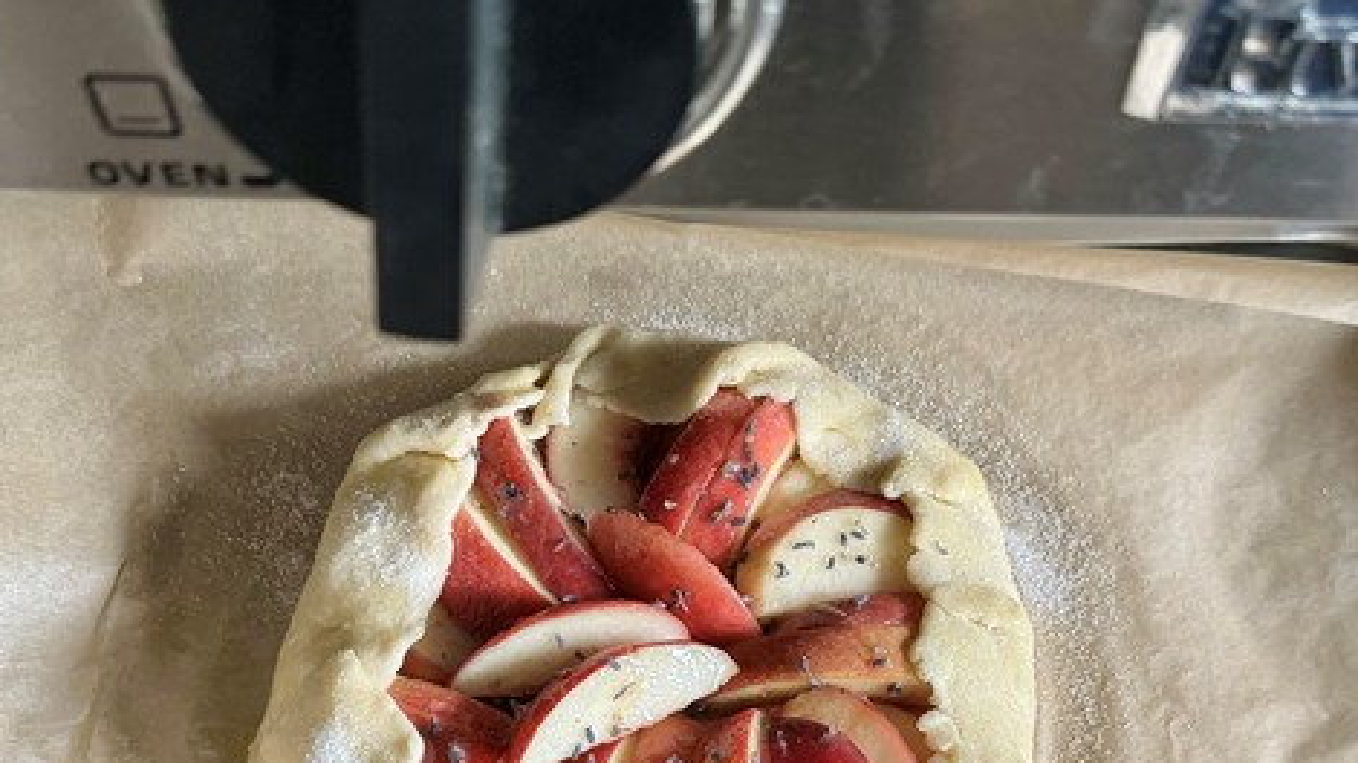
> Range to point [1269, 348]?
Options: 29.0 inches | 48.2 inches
29.0 inches
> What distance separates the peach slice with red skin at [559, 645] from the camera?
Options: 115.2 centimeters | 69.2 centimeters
69.2 centimeters
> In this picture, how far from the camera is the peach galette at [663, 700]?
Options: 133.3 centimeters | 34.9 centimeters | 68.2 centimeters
68.2 centimeters
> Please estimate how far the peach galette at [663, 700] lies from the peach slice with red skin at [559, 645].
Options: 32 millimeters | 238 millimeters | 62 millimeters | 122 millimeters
32 millimeters
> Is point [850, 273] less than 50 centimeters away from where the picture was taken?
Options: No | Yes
No
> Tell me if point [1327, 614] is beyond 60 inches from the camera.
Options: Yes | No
No
